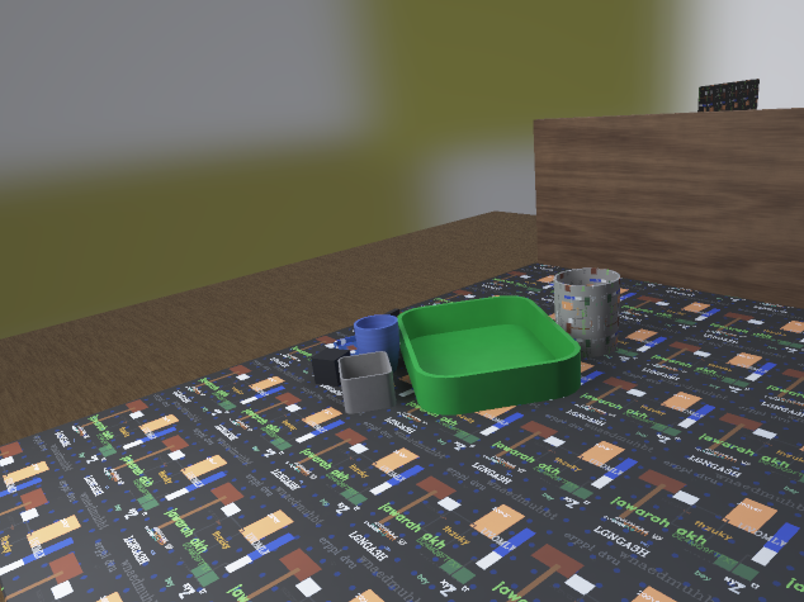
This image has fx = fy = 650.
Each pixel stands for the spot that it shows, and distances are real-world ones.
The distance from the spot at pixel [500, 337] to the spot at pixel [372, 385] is 29.4 centimetres.
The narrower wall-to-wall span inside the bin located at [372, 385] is 6.5 centimetres.
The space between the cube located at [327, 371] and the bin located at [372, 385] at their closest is 1.7 centimetres.
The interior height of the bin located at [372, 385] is 4.8 centimetres.
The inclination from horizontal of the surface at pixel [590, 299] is 90 deg.
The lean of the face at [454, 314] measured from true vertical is 0 deg.
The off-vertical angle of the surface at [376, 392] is 0 deg.
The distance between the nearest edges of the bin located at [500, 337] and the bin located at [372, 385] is 2.9 centimetres.
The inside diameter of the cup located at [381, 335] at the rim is 5.9 centimetres.
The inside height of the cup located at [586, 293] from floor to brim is 11.1 centimetres.
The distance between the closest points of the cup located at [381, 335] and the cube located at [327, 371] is 1.2 centimetres.
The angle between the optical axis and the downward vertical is 73 deg.
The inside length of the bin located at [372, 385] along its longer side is 8.0 centimetres.
